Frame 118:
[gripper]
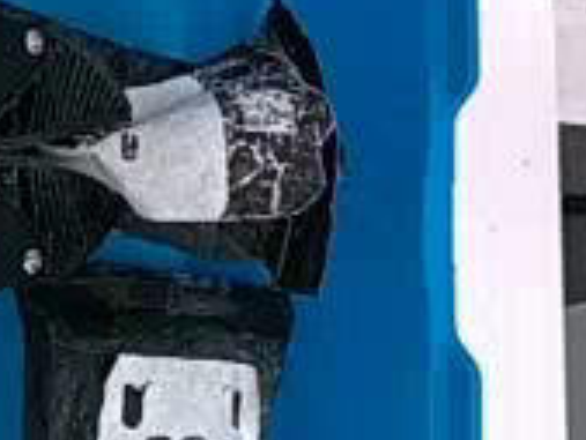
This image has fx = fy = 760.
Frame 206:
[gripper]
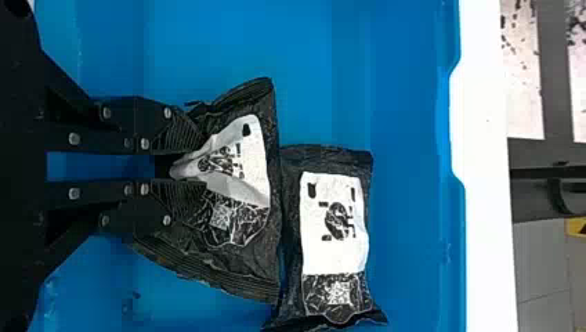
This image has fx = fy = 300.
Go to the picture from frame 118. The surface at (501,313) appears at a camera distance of 368 millimetres.
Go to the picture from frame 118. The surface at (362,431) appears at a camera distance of 245 millimetres.
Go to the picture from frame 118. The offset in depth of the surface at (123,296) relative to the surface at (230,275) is -38 millimetres.
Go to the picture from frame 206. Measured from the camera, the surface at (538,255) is 1563 millimetres away.
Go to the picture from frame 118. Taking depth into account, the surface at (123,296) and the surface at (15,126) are 76 millimetres apart.
